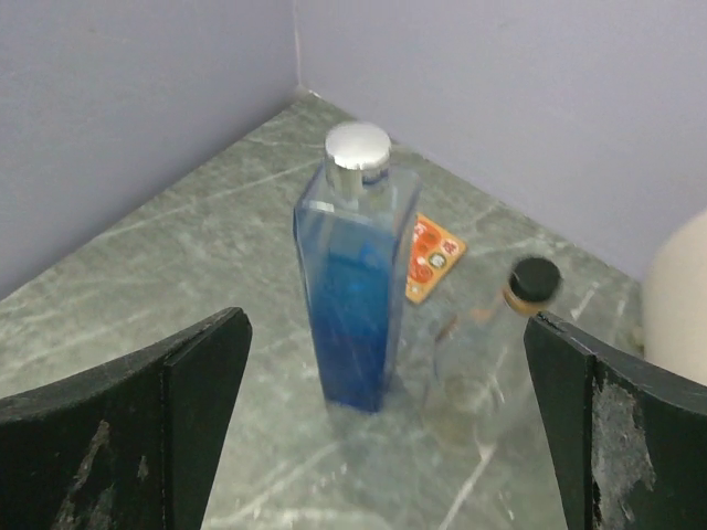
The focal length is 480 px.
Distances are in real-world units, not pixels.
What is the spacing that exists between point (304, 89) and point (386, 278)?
59.2cm

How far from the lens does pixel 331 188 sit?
0.24 metres

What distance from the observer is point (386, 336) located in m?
0.33

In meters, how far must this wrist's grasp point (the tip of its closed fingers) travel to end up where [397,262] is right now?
0.12

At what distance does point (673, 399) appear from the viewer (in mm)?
72

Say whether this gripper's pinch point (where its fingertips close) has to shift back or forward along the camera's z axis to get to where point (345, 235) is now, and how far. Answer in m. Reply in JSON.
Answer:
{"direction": "forward", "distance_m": 0.107}

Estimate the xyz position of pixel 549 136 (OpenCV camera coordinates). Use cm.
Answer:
(22.1, -14.5, 51.7)

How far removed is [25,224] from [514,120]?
1.815 feet

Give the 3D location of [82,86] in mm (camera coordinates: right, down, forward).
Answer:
(-280, -186, 526)

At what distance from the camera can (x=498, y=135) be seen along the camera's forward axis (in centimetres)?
56.4

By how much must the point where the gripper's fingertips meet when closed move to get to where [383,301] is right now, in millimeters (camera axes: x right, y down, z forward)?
(8, 4, 138)

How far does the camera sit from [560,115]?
0.49 meters

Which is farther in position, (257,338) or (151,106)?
(151,106)

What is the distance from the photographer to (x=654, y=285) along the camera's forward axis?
0.41 meters

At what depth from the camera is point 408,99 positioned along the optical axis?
2.080ft

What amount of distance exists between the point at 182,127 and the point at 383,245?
0.49 m

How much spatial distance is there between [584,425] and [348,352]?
0.27 m

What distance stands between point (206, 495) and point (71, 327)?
484mm

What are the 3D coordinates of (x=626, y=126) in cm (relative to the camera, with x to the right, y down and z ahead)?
(27.3, -13.9, 44.9)

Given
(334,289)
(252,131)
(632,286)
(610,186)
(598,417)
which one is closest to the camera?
(598,417)

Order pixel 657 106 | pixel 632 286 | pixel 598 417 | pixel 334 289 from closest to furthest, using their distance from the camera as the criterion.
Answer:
pixel 598 417 → pixel 334 289 → pixel 657 106 → pixel 632 286

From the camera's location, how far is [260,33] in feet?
2.18

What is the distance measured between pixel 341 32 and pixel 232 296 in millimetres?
378

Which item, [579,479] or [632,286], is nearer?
[579,479]

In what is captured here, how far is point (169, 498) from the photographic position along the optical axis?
0.11 m

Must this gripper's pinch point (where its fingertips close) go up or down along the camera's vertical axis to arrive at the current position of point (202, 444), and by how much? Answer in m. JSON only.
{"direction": "down", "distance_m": 0.027}
